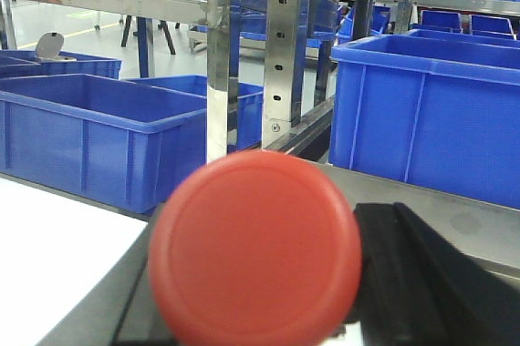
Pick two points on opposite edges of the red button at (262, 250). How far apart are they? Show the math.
Physical size ~ 3.9 cm
Endpoints: (150, 250), (360, 250)
Size in pixels = 360 - 150 = 210 px
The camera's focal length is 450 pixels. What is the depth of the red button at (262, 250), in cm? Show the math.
Distance = focal length * physical size / size in pixels = 450 * 3.9 / 210 = 8.4 cm
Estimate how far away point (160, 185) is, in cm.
84.0
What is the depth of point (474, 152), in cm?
51.0
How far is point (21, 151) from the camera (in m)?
0.879
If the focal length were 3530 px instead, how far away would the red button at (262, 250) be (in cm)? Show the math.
Distance = focal length * physical size / size in pixels = 3530 * 3.9 / 210 = 65.6 cm
